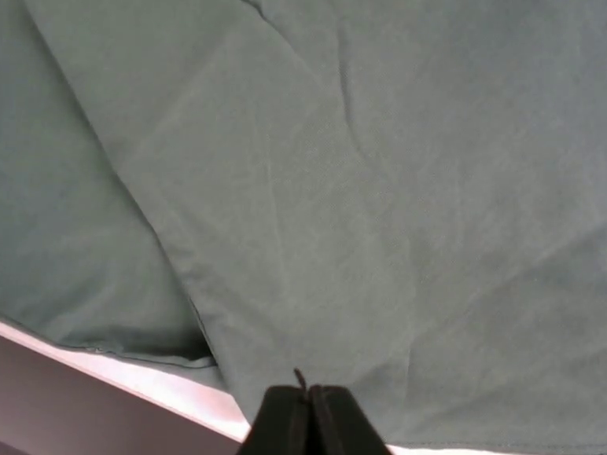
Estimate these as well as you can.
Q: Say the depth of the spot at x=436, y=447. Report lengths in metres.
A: Estimated at 0.265 m.
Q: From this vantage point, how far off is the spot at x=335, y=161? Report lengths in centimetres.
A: Roughly 26.1 cm from the viewpoint.
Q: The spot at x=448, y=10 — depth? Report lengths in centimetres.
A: It's 24.9 cm away.
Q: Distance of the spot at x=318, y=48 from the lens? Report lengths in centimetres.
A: About 25.8 cm.
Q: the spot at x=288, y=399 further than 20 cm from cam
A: Nope
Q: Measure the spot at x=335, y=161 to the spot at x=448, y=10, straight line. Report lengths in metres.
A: It comes to 0.064 m.
